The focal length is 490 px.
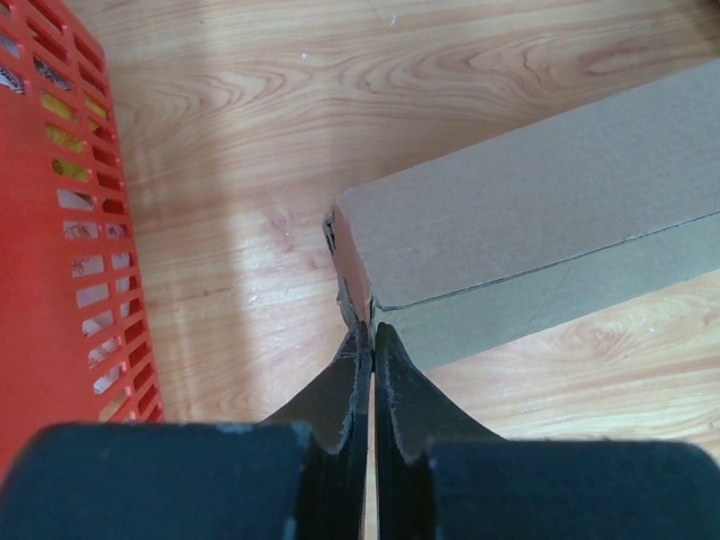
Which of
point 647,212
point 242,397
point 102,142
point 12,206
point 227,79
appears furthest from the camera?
point 242,397

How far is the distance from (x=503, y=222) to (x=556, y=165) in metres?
0.03

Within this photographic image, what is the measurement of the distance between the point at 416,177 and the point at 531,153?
0.04 m

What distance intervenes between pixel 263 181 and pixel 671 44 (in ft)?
0.99

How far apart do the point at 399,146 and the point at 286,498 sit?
1.056 feet

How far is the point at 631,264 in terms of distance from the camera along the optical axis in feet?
0.55

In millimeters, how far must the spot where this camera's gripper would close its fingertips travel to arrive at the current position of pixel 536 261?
59

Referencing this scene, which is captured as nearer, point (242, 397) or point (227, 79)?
point (227, 79)

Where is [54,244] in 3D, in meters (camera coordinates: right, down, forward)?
(-0.132, -0.011, 0.214)

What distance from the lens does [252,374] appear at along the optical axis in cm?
34.9

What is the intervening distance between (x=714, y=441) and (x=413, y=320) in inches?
14.09

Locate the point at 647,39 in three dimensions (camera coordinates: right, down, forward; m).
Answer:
(0.202, -0.162, 0.332)

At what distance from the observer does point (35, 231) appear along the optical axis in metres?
0.20

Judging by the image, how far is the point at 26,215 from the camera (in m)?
0.20

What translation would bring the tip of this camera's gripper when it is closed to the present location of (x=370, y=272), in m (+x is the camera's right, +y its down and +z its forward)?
(0.000, -0.018, 0.013)

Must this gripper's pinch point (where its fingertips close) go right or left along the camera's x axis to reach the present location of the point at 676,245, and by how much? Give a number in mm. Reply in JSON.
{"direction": "right", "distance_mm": 106}

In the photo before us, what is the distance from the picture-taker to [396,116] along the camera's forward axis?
333mm

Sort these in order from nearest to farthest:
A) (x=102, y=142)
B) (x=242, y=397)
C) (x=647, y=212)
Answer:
(x=647, y=212) < (x=102, y=142) < (x=242, y=397)

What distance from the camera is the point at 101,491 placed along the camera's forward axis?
31mm

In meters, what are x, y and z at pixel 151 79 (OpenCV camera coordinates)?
(-0.137, -0.125, 0.324)

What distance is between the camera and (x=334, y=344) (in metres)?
0.35

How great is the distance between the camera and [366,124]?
33.3 cm

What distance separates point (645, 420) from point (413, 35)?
1.095 ft

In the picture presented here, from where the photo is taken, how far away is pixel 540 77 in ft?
1.09

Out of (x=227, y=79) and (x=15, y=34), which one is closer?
(x=15, y=34)

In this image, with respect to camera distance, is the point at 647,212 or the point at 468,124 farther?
the point at 468,124

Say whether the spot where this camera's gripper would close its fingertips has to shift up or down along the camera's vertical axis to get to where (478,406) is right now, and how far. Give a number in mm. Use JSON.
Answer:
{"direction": "down", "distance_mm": 83}
